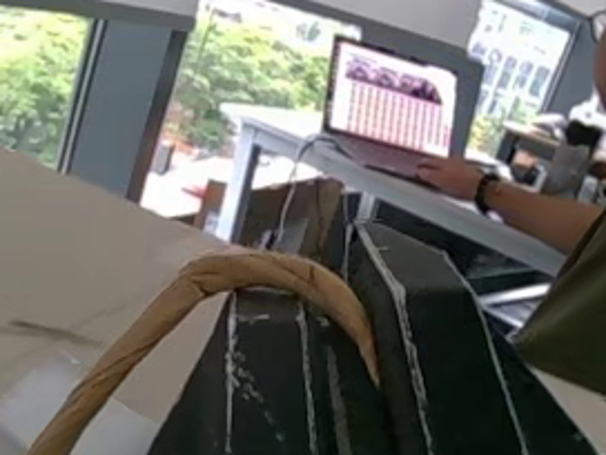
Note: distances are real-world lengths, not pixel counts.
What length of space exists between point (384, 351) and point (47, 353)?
1.376 feet

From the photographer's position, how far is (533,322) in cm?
87.6

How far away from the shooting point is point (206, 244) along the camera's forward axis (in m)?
0.73

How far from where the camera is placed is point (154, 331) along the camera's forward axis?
3.66 inches

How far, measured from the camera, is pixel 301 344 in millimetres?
73

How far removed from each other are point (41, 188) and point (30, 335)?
0.861 ft

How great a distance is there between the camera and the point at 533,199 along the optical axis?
51.27 inches

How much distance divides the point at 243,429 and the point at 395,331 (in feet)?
0.05

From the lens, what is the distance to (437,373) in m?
0.07

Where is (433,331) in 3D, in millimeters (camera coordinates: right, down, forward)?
(10, 8, 73)

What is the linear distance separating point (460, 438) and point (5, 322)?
17.86 inches

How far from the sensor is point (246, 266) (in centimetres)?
8.3

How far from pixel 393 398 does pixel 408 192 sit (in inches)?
56.60

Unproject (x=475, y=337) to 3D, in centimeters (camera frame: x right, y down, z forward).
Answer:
(1.4, 0.9, 7.3)

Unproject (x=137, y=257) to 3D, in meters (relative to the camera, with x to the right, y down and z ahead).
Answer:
(-0.122, 0.022, 0.644)

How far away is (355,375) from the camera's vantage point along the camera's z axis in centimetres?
7.2

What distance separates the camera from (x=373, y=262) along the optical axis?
3.24 inches
